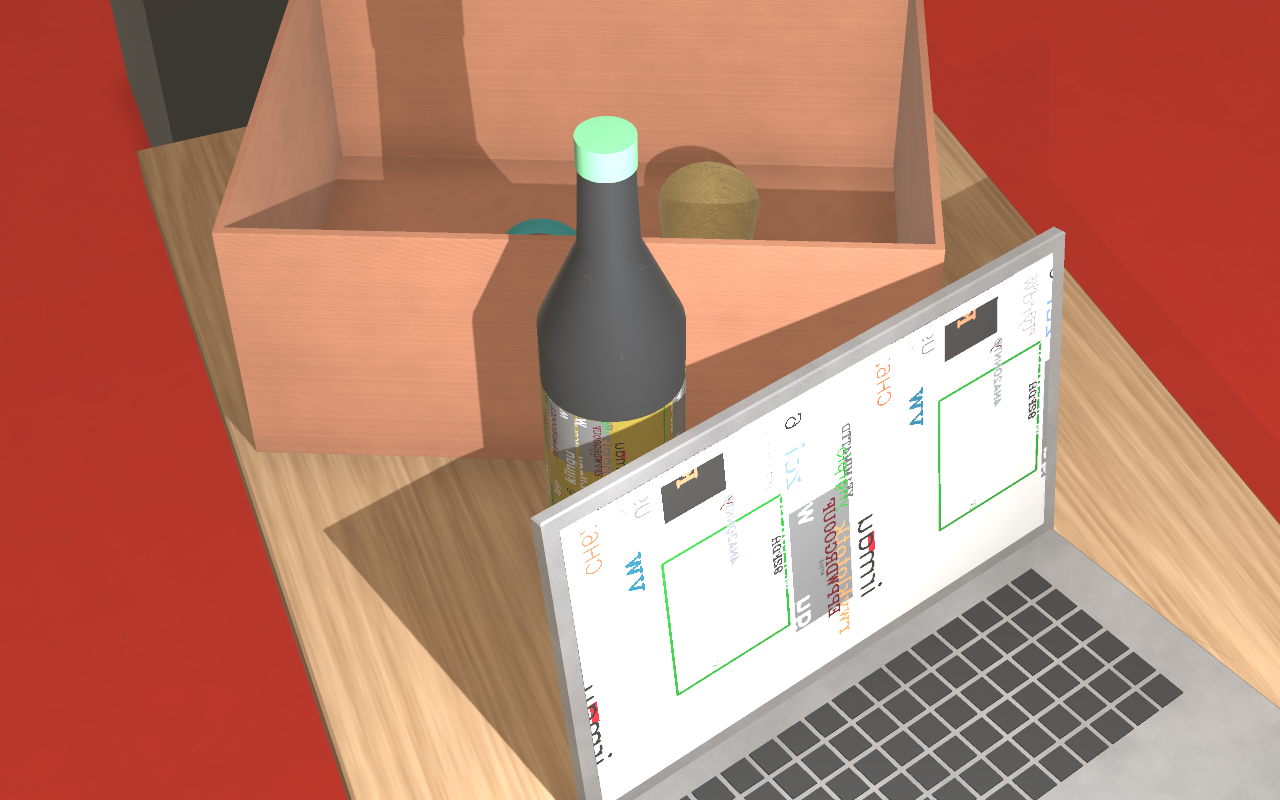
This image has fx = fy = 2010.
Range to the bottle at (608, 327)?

98.5 centimeters

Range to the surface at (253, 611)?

229.6 centimeters

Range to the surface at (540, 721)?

106.8 centimeters

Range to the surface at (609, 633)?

94.5 centimeters

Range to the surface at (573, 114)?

139.4 centimeters

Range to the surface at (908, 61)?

130.2 centimeters

